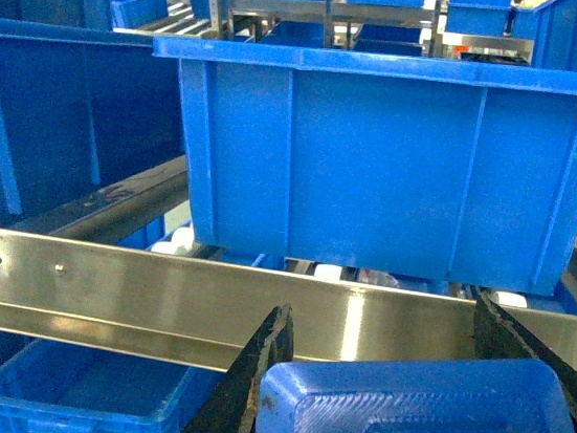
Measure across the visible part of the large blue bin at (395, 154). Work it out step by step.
Actual size ≈ 16.0 cm
Endpoints: (384, 270), (405, 58)
Apparent size = √((405 − 384)² + (270 − 58)²) = 213 px
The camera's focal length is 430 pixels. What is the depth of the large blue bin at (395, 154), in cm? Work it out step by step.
Depth = focal length × actual size ÷ apparent size = 430 × 16.0 ÷ 213 = 32.3 cm
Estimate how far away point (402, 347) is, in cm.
31.4
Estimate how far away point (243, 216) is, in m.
0.351
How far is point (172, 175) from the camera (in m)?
0.473
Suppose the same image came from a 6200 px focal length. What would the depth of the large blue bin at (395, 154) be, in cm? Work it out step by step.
Depth = focal length × actual size ÷ apparent size = 6200 × 16.0 ÷ 213 = 465.7 cm
